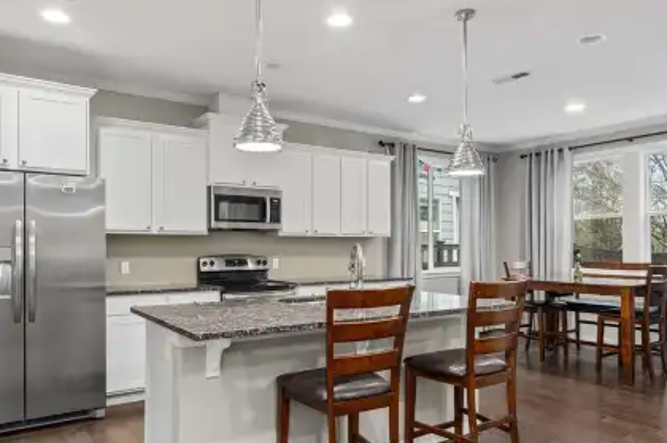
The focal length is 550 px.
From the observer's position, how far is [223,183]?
503 centimetres

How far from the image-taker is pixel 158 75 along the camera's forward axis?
457 cm

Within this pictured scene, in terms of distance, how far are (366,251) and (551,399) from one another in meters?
2.76

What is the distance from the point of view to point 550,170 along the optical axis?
7147 mm

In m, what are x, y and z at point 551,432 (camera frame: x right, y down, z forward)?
(1.44, 1.40, 3.57)

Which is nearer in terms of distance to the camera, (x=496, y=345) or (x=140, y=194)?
(x=496, y=345)

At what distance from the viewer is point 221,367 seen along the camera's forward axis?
8.40 ft

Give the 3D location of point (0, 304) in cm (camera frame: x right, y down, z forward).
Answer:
(-219, 54, 354)

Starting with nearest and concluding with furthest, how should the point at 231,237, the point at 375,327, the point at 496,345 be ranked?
the point at 375,327
the point at 496,345
the point at 231,237

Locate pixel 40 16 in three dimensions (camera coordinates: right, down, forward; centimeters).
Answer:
(-182, -127, 340)

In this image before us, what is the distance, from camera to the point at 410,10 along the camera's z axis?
3.35 m

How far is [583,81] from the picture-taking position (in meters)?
4.81

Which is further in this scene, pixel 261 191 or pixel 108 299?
pixel 261 191

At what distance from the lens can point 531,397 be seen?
14.4ft

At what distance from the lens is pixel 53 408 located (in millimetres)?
3680

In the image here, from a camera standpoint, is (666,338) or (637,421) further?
(666,338)

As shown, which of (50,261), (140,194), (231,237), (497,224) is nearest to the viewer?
(50,261)

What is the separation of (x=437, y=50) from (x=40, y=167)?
300 centimetres

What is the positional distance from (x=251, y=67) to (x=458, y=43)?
1.60 metres

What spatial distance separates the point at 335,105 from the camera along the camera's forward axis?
5587 millimetres

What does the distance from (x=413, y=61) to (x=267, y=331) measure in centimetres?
279

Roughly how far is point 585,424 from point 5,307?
4.00 m

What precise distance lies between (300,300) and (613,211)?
16.7ft
